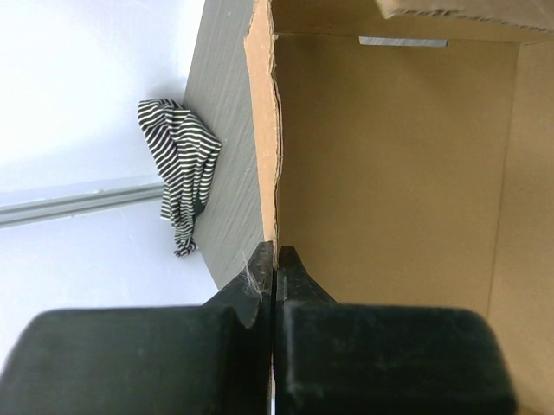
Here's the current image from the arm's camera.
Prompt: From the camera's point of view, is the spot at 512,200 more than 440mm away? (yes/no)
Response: No.

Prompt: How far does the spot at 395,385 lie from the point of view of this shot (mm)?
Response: 30mm.

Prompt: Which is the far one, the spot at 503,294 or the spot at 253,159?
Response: The spot at 253,159.

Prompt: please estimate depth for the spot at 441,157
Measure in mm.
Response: 220mm.

